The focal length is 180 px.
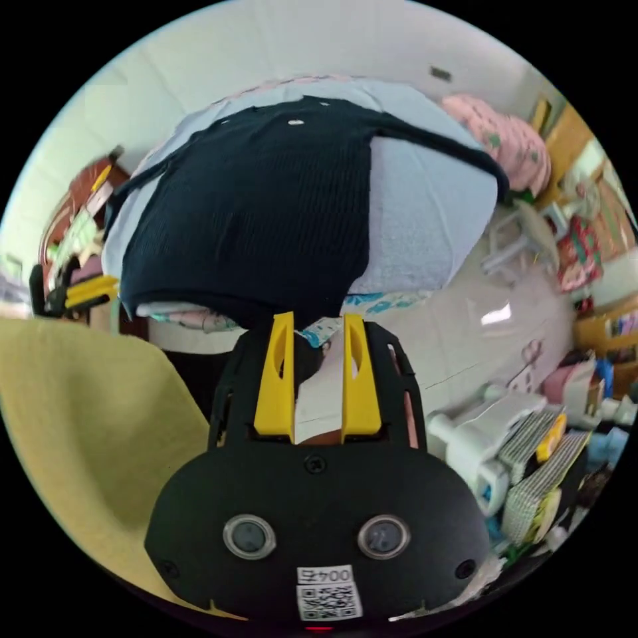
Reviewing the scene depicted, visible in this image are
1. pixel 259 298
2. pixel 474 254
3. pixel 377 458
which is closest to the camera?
pixel 377 458

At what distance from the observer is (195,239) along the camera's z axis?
259 millimetres

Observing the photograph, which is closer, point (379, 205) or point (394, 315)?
point (379, 205)

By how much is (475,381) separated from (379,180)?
144.6 cm

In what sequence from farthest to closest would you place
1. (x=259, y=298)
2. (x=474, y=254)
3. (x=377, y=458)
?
(x=474, y=254) → (x=259, y=298) → (x=377, y=458)

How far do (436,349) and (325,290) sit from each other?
1154mm

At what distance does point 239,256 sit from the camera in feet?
0.80

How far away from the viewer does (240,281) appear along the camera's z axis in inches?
9.36

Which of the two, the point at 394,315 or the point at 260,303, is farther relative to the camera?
the point at 394,315

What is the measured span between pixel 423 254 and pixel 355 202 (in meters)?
0.13

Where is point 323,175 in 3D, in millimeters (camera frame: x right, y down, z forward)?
(5, -257, 259)

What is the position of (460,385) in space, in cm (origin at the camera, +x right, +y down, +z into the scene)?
(98.0, 43.1, 103.2)

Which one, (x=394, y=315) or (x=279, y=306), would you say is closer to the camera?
(x=279, y=306)

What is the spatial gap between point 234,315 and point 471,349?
4.801 ft

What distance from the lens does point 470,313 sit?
3.526ft

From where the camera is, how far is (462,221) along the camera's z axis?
241 millimetres

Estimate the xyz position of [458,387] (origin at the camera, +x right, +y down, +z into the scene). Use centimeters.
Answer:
(96.9, 43.9, 103.2)

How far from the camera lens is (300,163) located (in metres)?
0.27

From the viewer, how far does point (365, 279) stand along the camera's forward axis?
0.783ft

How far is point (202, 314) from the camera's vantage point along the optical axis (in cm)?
25.1

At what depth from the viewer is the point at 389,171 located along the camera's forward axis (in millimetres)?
264

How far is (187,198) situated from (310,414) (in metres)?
1.25

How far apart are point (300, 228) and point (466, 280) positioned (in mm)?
1402
